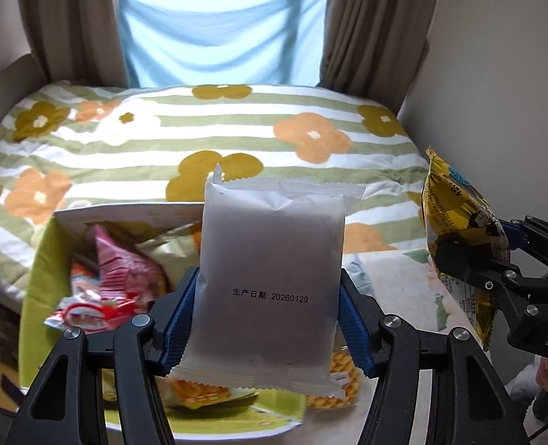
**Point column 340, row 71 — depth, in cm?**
The depth is 105.4cm.

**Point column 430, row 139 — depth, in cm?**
It's 95.5cm away.

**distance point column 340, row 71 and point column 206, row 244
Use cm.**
Estimated: 126.6cm.

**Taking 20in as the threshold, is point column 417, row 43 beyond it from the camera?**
yes

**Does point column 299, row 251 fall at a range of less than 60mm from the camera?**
no

